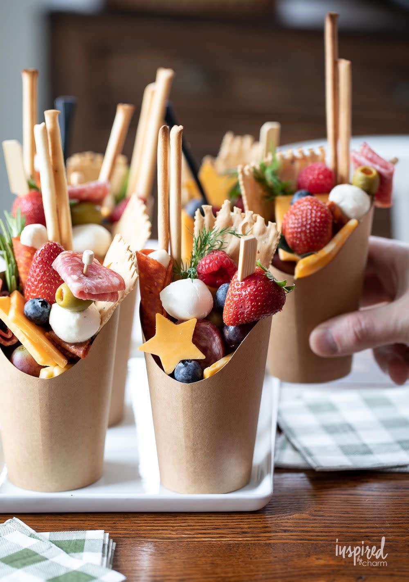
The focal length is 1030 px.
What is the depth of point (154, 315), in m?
0.629
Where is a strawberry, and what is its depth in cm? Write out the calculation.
Location: (254, 297)
Edge pixels: (223, 315), (286, 281)
Apparent size = √((286 - 223)² + (315 - 281)²) = 72 px
Physical size ≈ 4.1 cm
Depth = focal length × physical size / apparent size = 1030 × 4.1 / 72 = 58.7 cm
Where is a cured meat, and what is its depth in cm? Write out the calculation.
Location: (90, 281)
Edge pixels: (54, 261), (117, 293)
Apparent size = √((117 - 54)² + (293 - 261)²) = 71 px
Physical size ≈ 4.1 cm
Depth = focal length × physical size / apparent size = 1030 × 4.1 / 71 = 59.5 cm
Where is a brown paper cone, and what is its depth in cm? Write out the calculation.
Location: (316, 311)
Edge pixels: (284, 381), (371, 208)
Apparent size = √((371 - 284)² + (381 - 208)²) = 194 px
Physical size ≈ 14.0 cm
Depth = focal length × physical size / apparent size = 1030 × 14.0 / 194 = 74.3 cm
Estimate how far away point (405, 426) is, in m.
0.739
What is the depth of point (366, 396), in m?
0.787
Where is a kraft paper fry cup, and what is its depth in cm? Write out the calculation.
Location: (211, 420)
Edge pixels: (178, 492), (263, 319)
Apparent size = √((263 - 178)² + (492 - 319)²) = 193 px
Physical size ≈ 11.7 cm
Depth = focal length × physical size / apparent size = 1030 × 11.7 / 193 = 62.4 cm
